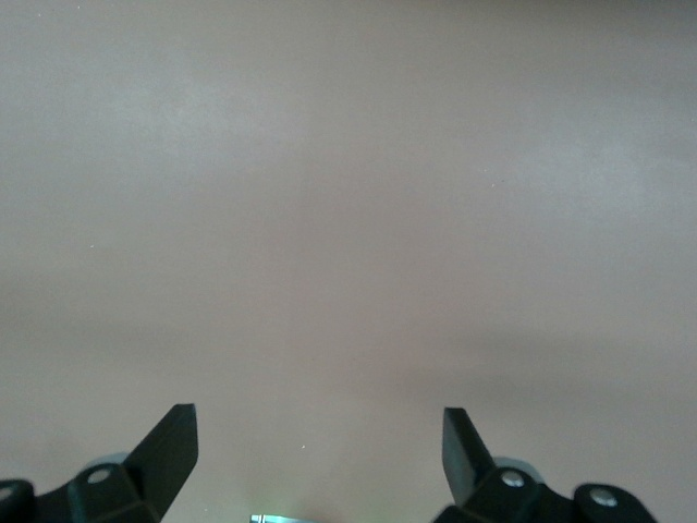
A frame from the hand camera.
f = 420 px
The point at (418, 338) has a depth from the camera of sixty-two centimetres.
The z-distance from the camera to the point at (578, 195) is fifty-nine centimetres.
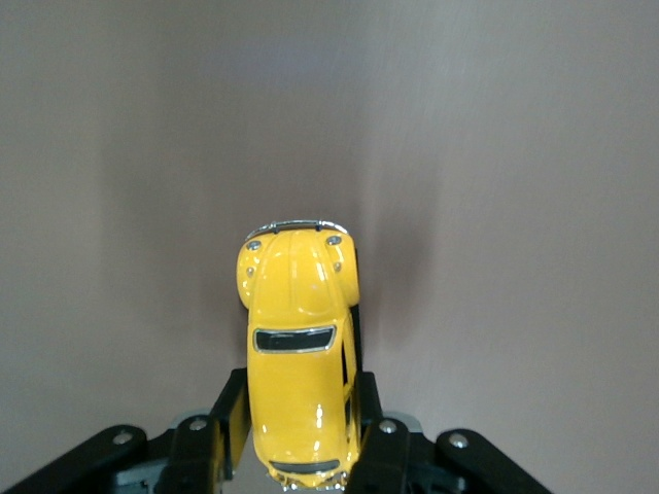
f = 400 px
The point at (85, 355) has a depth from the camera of seventeen centimetres.
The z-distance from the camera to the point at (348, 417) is fourteen centimetres.
